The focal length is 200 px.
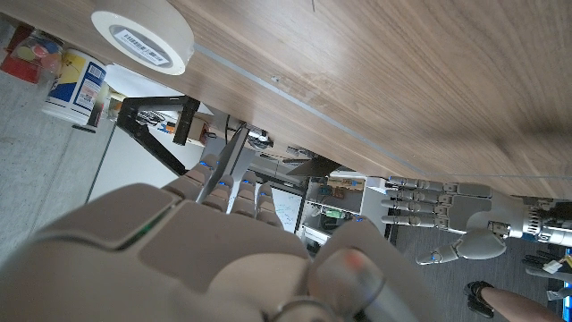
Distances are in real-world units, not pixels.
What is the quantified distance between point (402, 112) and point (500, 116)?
13.0 cm

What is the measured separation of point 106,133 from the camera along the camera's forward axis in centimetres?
169.6

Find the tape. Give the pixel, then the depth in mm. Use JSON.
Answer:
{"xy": [143, 40], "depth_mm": 268}

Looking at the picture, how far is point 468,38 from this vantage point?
20.2cm

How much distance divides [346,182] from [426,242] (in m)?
0.793

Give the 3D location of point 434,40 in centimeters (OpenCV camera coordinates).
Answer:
(16.5, -12.5, 21.4)

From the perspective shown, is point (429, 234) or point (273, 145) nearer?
point (273, 145)

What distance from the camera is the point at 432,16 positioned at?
192 mm

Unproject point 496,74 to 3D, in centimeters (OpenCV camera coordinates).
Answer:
(25.4, -10.0, 23.5)

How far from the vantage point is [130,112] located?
0.650 meters

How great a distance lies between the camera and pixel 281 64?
32.1cm

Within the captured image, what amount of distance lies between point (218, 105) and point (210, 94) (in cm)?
5.6

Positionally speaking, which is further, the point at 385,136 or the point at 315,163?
the point at 315,163

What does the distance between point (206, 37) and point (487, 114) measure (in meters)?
0.446

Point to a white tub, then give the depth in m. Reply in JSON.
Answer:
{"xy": [77, 85], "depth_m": 0.647}

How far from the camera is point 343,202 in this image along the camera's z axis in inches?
87.60

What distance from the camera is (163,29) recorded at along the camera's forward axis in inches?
10.14

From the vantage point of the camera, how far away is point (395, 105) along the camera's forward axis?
0.343m

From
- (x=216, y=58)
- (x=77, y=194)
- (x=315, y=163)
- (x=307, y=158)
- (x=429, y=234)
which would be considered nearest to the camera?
(x=216, y=58)
